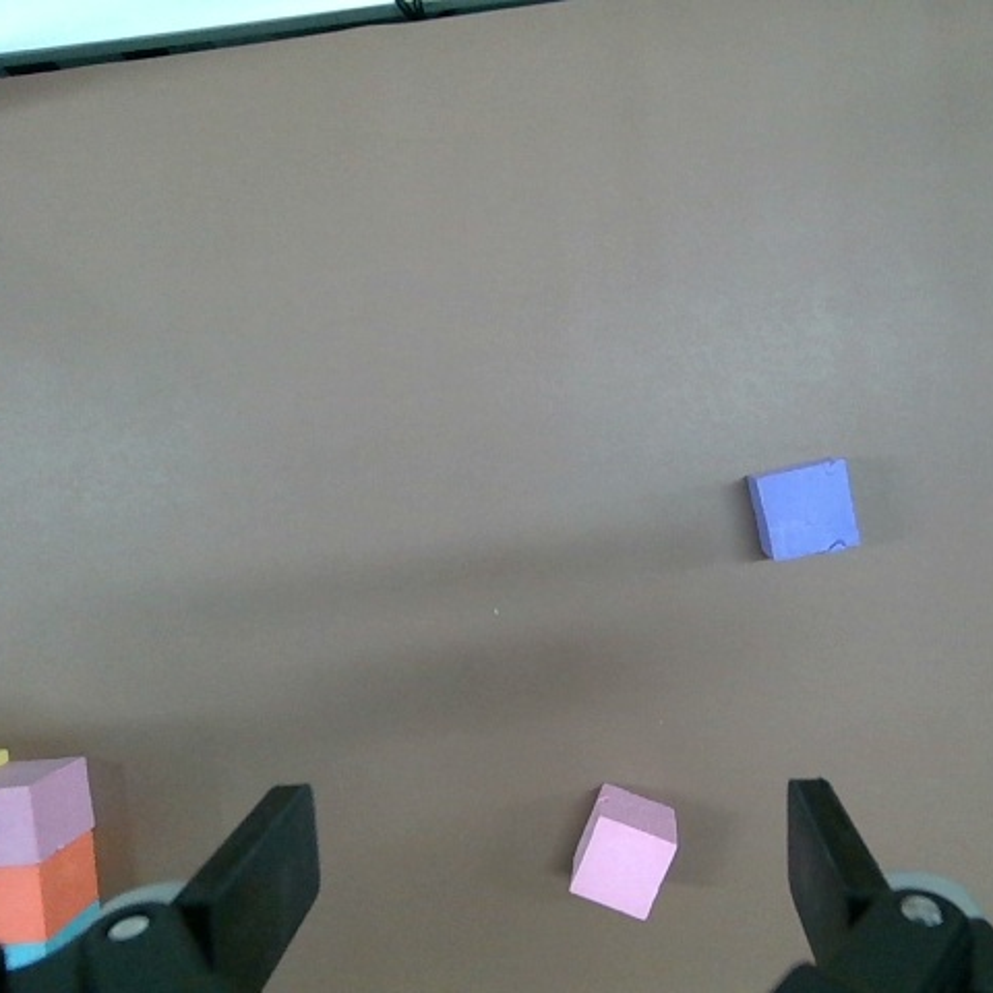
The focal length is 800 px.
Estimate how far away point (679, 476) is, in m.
0.604
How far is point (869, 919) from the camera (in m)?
0.104
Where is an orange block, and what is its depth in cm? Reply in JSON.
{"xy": [15, 905], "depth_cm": 59.1}
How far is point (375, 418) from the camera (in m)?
0.613
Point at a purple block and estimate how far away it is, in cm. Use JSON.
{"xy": [29, 807], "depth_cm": 58.6}
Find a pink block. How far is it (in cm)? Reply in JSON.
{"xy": [627, 847], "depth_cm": 56.2}
